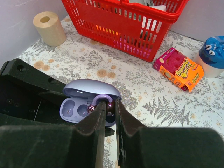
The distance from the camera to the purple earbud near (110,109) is 14 cm.
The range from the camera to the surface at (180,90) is 50 cm.
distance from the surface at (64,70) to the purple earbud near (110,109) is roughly 48 cm
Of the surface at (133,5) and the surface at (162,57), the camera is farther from the surface at (162,57).
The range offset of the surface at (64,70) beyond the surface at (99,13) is 10 cm.
